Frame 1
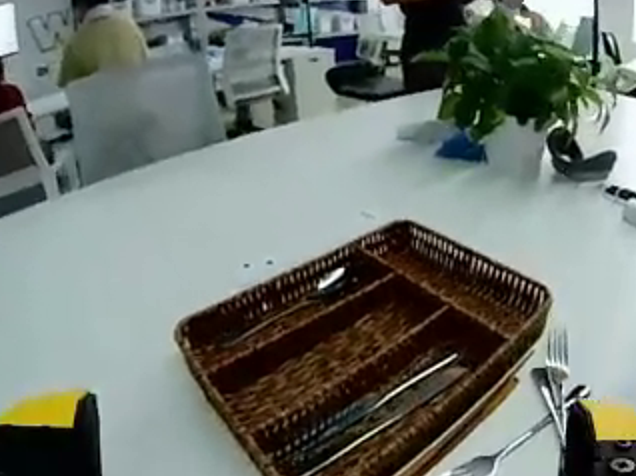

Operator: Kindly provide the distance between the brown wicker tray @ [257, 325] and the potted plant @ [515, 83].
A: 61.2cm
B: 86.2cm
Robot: A: 61.2cm
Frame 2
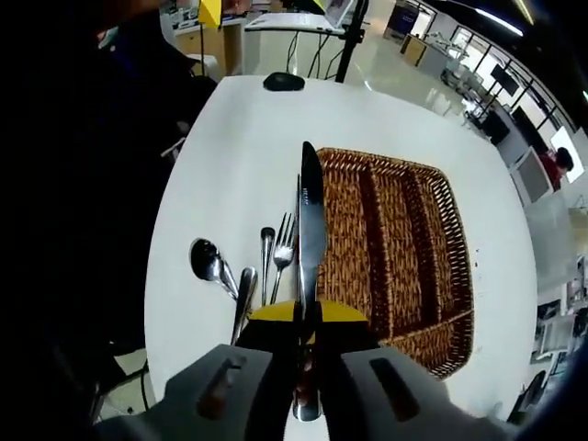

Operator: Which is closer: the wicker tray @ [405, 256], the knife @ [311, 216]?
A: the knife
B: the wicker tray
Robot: A: the knife
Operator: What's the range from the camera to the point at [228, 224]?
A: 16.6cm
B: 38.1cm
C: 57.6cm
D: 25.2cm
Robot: D: 25.2cm
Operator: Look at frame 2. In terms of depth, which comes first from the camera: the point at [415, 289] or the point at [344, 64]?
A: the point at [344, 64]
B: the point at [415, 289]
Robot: B: the point at [415, 289]
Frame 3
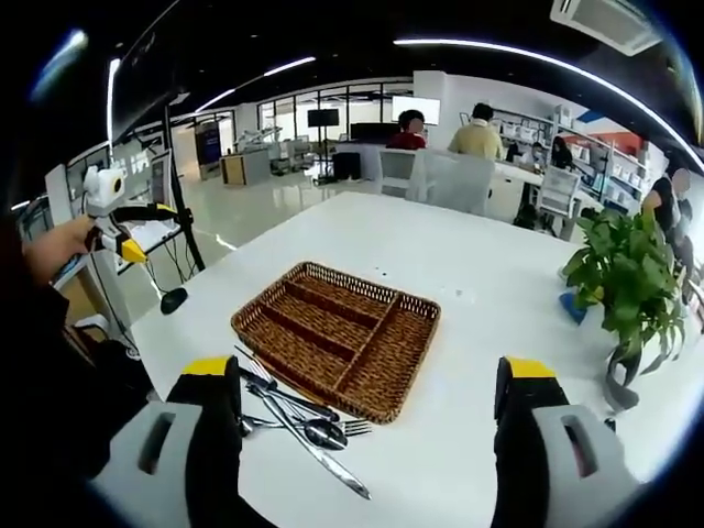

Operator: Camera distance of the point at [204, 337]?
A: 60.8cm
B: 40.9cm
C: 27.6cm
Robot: B: 40.9cm
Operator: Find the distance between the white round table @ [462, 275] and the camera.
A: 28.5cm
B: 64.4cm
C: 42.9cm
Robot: B: 64.4cm
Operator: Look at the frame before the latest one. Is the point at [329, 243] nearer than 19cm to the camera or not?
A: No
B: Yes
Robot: A: No
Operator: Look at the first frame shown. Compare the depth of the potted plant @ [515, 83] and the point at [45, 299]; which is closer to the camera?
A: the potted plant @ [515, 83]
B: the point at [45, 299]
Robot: B: the point at [45, 299]
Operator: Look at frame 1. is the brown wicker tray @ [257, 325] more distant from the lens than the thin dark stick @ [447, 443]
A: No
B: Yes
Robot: B: Yes
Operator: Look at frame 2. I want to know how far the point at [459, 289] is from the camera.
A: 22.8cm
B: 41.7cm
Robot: A: 22.8cm
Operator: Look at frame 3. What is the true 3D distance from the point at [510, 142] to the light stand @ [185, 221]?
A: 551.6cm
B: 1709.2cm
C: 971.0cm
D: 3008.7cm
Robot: A: 551.6cm
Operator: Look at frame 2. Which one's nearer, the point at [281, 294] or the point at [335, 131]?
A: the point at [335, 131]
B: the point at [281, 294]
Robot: B: the point at [281, 294]
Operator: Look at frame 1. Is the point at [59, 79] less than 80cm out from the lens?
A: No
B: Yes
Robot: A: No
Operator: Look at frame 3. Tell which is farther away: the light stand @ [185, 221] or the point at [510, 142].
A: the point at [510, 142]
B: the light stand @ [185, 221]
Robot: A: the point at [510, 142]
